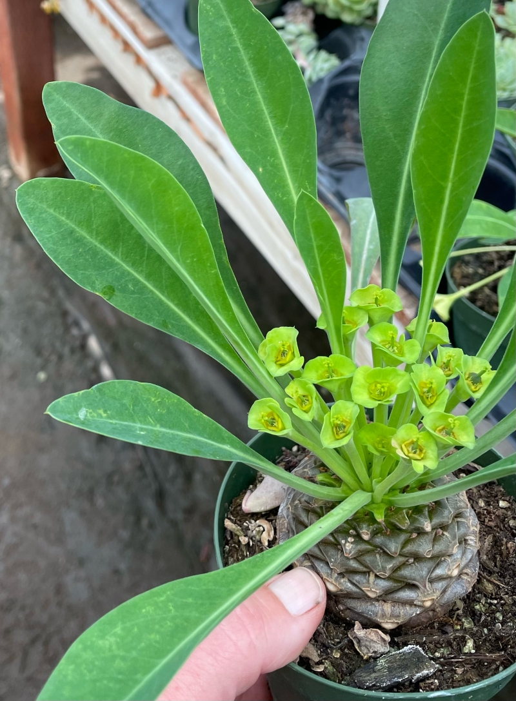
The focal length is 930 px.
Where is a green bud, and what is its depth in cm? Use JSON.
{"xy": [378, 385], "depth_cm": 25.5}
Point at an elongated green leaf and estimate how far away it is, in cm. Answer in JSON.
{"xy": [453, 146], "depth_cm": 26.3}
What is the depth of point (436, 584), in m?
0.283
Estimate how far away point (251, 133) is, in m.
0.285
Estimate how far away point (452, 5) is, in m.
0.277
